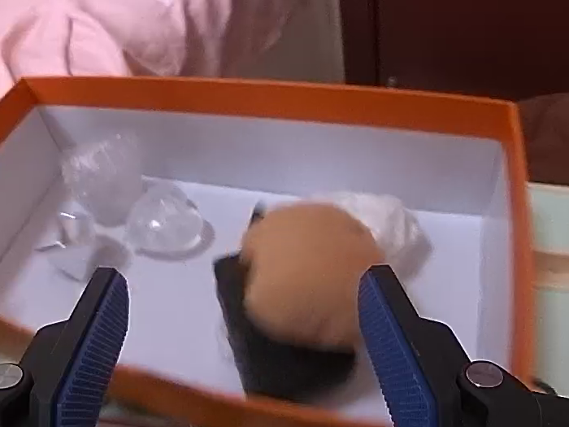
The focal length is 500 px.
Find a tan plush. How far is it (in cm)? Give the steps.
Location: (307, 257)
Endpoints: (285, 341), (328, 205)
Size in the image = sqrt((328 - 285)^2 + (341 - 205)^2) = 143 px
Physical size ≈ 4.5 cm
Depth = focal length * physical size / size in the image = 500 * 4.5 / 143 = 15.7 cm
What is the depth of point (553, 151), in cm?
58.2
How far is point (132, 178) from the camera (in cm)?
24.3
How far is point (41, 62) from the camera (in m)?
0.482
